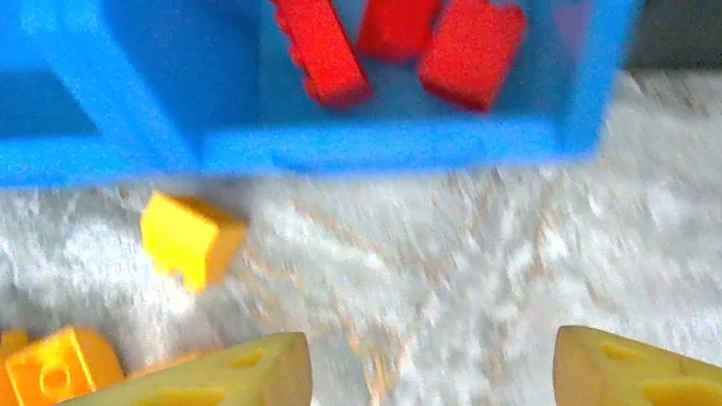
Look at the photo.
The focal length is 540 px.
For the slowest grab of the orange-yellow brick at pixel (x=192, y=240), should the gripper parked at the left or right edge of the picture be used? Format: JSON Answer: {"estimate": "right"}
Working right-to-left across the frame, which of the red lego brick at pixel (x=467, y=62) and the orange-yellow brick at pixel (x=192, y=240) gets handled last, the red lego brick at pixel (x=467, y=62) or the orange-yellow brick at pixel (x=192, y=240)? Format: JSON Answer: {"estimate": "the orange-yellow brick"}
After a quarter turn clockwise of the image, which of the red lego brick at pixel (x=467, y=62) or the small orange lego at pixel (x=70, y=364) lies closer to the right edge? Format: JSON Answer: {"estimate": "the red lego brick"}
In a horizontally flipped print of this photo, which half, left or right, should you tell a friend to check for the small orange lego at pixel (x=70, y=364)? Format: JSON Answer: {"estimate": "right"}
If tape were laid horizontally from the left edge of the picture, which would it reach using less tape, the small orange lego at pixel (x=70, y=364) or the red lego brick at pixel (x=467, y=62)? Format: JSON Answer: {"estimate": "the small orange lego"}
